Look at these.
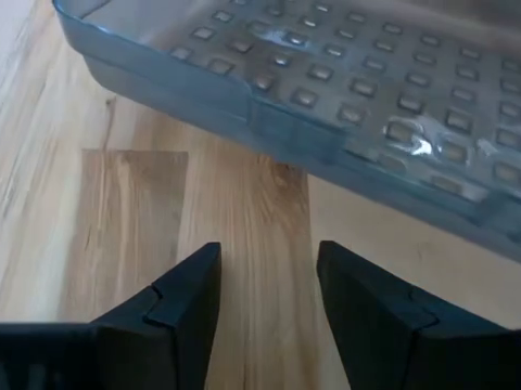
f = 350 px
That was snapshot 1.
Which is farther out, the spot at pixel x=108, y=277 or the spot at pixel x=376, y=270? the spot at pixel x=108, y=277
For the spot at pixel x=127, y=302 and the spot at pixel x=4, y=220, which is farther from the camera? the spot at pixel x=4, y=220
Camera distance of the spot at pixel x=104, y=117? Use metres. 0.137 m
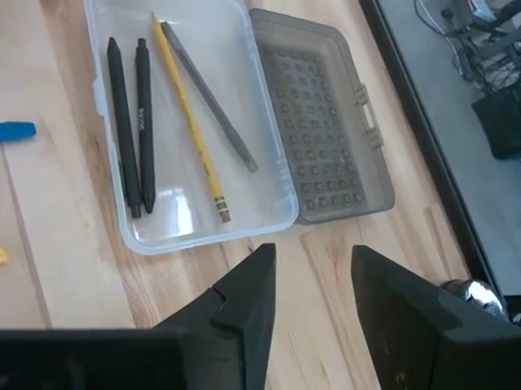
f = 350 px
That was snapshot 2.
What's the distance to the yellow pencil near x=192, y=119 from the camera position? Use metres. 0.293 m
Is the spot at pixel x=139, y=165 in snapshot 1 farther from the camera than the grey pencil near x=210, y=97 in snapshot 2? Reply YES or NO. NO
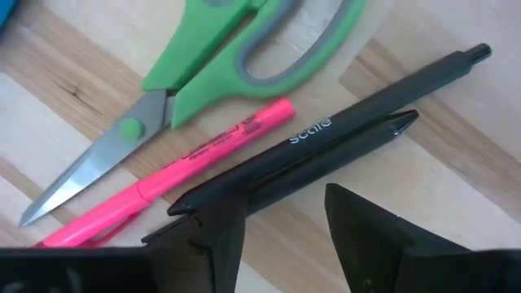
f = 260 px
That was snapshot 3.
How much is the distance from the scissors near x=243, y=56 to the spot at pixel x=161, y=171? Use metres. 0.060 m
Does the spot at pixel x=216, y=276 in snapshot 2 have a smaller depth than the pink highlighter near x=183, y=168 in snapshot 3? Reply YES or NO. NO
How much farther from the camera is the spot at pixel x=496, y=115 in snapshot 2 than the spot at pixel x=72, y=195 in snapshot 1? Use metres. 2.226 m
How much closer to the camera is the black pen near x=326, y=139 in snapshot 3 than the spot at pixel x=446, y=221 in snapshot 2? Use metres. 0.347 m
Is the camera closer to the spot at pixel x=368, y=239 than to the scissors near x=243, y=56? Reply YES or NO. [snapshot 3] YES
